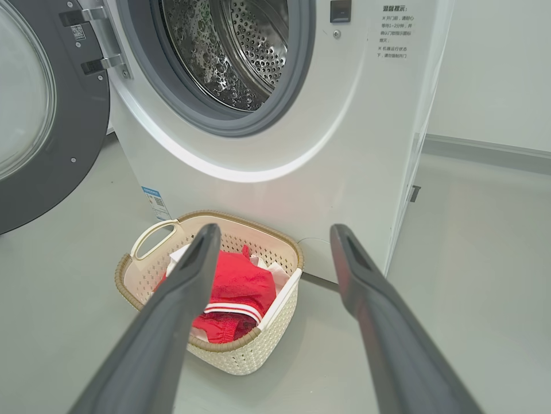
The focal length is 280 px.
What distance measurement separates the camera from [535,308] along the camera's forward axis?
0.51 meters

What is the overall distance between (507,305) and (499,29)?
65.1 centimetres

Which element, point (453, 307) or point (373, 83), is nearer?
point (373, 83)

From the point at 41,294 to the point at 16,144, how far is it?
403 mm

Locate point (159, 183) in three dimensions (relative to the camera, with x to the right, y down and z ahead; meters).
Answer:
(-0.260, -0.052, 0.625)

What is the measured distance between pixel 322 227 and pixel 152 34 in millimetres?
423

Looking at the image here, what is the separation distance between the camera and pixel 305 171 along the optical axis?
433 mm

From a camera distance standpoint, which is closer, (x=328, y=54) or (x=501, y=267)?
(x=328, y=54)

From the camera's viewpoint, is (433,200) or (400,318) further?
(433,200)

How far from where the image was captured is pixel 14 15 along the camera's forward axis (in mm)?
368

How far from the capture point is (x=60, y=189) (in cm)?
46.8

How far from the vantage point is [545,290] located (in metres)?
0.53

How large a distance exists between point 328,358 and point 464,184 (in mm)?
674

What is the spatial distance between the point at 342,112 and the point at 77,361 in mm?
618

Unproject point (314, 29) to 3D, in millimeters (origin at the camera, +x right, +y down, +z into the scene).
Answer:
(45, -207, 346)

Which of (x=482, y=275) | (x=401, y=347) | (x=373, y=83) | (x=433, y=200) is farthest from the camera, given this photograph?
(x=433, y=200)

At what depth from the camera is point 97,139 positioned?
1.636 feet

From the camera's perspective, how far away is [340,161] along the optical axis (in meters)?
0.40

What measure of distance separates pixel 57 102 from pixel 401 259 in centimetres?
71.5

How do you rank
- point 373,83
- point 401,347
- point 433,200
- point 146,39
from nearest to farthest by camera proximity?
point 401,347
point 373,83
point 146,39
point 433,200

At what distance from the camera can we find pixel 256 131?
46.1cm

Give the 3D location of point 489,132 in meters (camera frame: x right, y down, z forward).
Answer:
(0.619, -0.215, 0.844)

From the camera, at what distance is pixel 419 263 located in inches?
24.46
